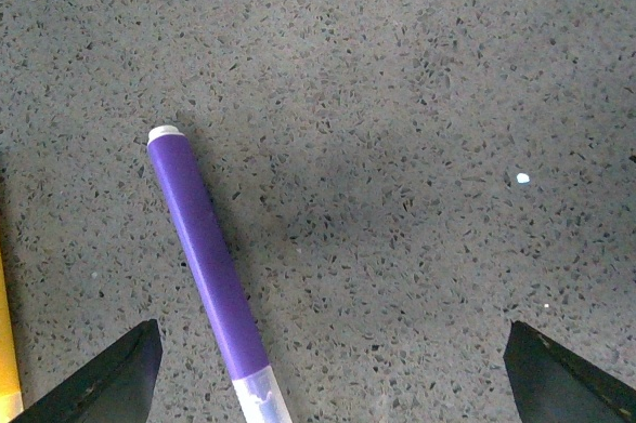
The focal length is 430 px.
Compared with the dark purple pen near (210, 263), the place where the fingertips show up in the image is lower.
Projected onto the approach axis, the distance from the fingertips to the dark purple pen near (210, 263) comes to 5.3cm.
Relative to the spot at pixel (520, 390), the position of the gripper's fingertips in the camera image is higher.
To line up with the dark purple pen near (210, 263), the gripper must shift left.
